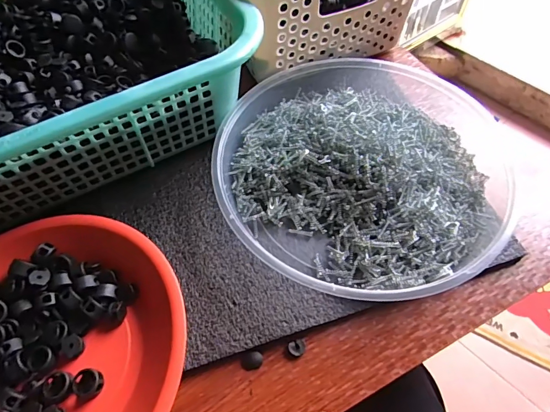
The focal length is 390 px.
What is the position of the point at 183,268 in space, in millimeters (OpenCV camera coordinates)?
(-71, 48, 302)

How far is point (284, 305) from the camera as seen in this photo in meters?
0.28

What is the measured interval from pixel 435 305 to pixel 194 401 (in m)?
0.19

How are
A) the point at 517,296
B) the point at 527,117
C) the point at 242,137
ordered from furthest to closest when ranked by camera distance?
the point at 527,117, the point at 242,137, the point at 517,296

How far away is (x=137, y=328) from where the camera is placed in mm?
271

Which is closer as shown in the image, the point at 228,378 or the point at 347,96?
the point at 228,378

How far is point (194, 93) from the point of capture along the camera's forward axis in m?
0.30

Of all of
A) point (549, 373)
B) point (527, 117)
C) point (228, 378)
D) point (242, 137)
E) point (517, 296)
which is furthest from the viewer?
point (527, 117)

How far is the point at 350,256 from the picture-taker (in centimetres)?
29.7

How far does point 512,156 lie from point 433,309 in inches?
34.42

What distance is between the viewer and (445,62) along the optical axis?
1.12 metres

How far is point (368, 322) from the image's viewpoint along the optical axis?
287mm

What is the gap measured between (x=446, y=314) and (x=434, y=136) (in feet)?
0.51

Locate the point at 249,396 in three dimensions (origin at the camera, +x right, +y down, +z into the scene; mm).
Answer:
(-17, 128, 261)

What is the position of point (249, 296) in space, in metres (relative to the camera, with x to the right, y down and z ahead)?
(-0.019, 0.067, 0.289)

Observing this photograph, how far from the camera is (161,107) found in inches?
11.64

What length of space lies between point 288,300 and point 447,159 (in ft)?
0.59

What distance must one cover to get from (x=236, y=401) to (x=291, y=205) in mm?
149

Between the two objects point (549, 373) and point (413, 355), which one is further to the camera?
point (549, 373)

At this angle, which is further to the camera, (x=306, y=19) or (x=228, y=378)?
(x=306, y=19)

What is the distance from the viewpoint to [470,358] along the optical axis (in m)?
0.77

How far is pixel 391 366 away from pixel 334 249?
9.1cm

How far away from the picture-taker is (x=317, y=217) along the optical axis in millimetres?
317
